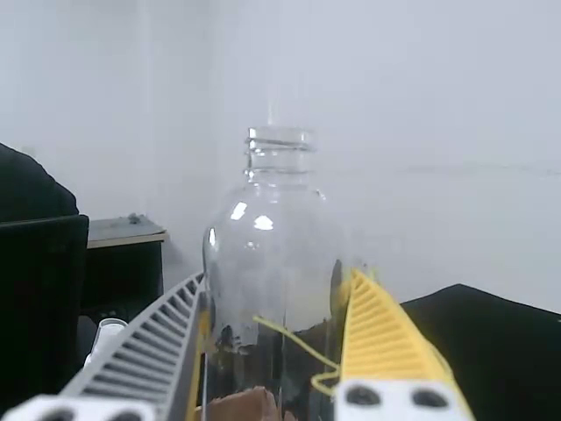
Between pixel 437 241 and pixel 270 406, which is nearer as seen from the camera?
pixel 270 406

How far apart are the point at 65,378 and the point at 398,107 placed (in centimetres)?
74.6

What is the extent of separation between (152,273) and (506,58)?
4.700 feet

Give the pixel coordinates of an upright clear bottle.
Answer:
(273, 254)

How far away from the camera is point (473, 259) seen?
26.96 inches

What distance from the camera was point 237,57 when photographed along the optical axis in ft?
4.079

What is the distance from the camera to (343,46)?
88.2 cm

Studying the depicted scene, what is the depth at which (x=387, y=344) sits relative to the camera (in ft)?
0.312

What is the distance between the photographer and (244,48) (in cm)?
121.0

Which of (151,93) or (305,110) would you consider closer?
(305,110)

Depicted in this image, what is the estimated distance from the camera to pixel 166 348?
0.307 ft

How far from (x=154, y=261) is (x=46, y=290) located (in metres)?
1.089

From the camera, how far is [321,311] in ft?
0.365

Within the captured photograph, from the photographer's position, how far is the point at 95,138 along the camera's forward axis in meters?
1.680

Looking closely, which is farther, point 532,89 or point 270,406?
point 532,89

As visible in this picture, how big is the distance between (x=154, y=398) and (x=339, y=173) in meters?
0.877

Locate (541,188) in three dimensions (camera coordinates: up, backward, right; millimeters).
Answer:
(25, -587, 397)

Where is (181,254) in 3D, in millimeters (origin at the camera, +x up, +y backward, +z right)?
(-200, -1602, -357)
